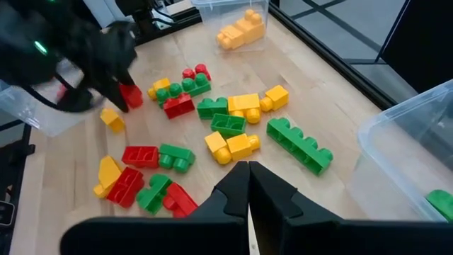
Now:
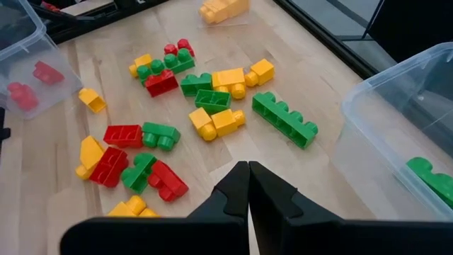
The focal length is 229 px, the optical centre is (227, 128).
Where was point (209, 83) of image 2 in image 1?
[225, 107]
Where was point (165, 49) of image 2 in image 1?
[184, 73]
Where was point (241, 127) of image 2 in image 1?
[255, 151]
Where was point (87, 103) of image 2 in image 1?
[107, 123]
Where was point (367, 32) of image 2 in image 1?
[380, 57]
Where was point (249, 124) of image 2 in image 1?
[263, 149]
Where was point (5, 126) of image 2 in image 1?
[30, 142]
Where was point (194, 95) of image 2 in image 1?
[210, 119]
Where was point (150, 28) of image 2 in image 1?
[169, 53]
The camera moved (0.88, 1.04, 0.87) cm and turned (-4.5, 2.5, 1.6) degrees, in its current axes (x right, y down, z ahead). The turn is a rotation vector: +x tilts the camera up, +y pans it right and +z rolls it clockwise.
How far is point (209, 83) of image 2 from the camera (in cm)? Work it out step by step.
Same point in image 1: (225, 107)
Lens distortion: small
Without the rotation = (225, 107) rotated by (4.5, -2.5, -1.6) degrees = (214, 89)
Disparity in y = 89 - 83 = 6 px, too small to triangulate
Depth by eye ≈ 45.0 cm
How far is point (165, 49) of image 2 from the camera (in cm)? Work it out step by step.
Same point in image 1: (184, 73)
Lens distortion: small
Without the rotation = (184, 73) rotated by (4.5, -2.5, -1.6) degrees = (171, 54)
Disparity in x = 171 - 165 = 6 px, too small to triangulate
Depth by eye ≈ 51.5 cm
